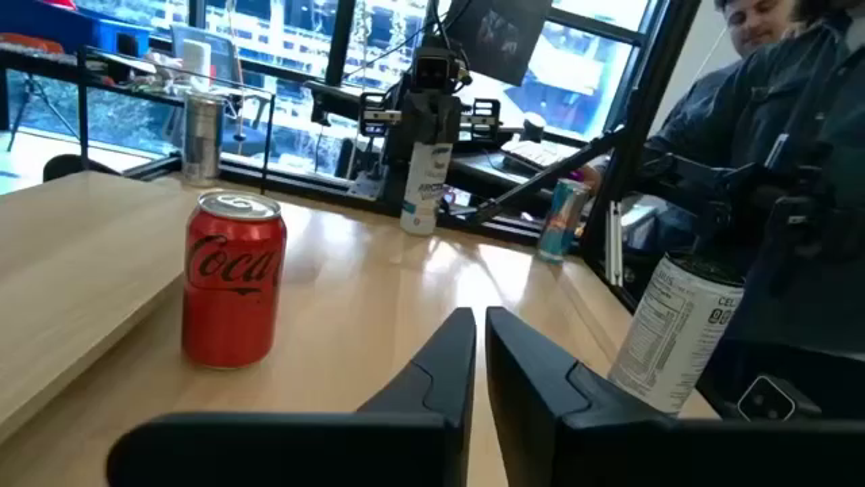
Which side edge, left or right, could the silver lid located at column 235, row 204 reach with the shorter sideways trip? left
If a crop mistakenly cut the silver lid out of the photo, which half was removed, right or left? left
